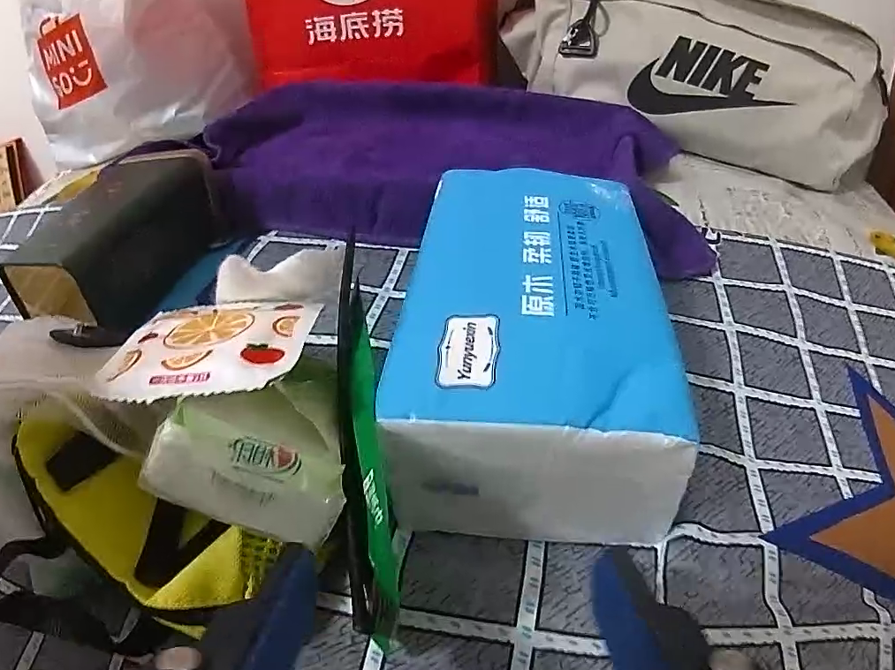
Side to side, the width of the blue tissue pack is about 0.084 m.
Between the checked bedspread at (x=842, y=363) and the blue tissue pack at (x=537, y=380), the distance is 0.193 m.
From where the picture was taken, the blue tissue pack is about 0.140 m away.
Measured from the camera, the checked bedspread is 0.223 m away.
